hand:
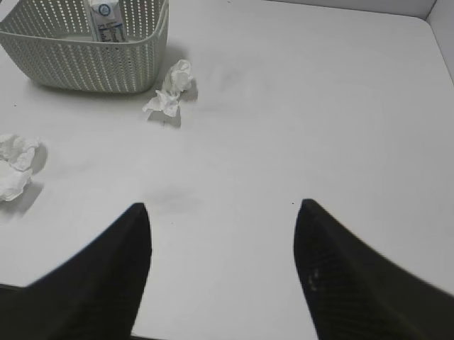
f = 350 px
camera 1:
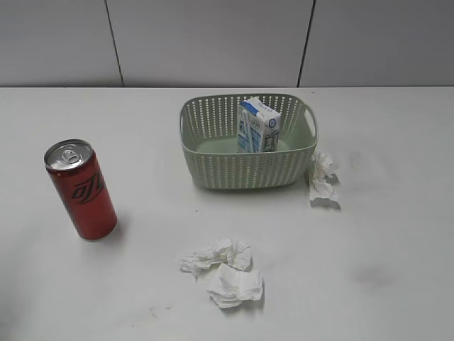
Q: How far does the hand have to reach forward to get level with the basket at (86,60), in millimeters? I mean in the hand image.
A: 332 mm
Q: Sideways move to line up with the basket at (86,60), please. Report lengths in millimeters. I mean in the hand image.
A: 159 mm left
